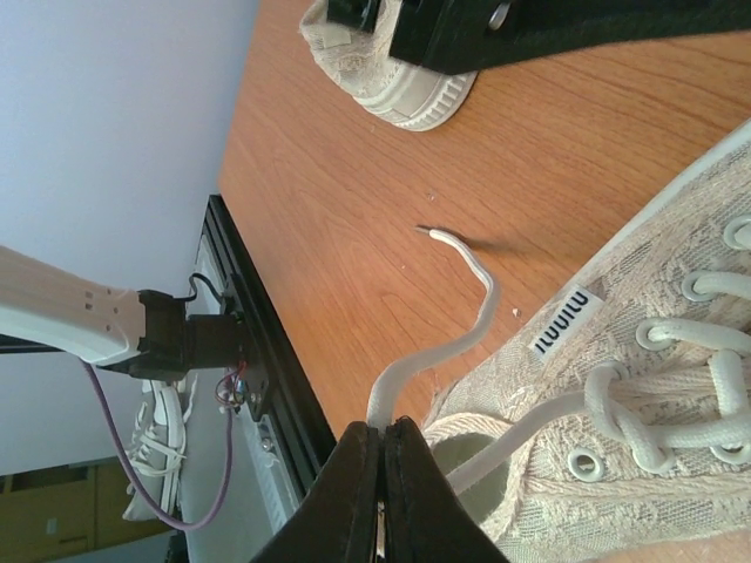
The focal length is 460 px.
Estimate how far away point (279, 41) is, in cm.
50.9
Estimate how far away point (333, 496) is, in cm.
6.1
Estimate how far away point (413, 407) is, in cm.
28.3
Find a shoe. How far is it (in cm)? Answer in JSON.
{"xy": [415, 99], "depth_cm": 25.0}
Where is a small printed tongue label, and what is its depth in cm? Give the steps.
Position in the image: (582, 304)
Edges: (534, 351), (592, 293)
Apparent size = √((592 - 534)² + (351 - 293)²) = 82 px
Actual size ≈ 2.4 cm
Depth = focal length × actual size / apparent size = 460 × 2.4 / 82 = 13.5 cm
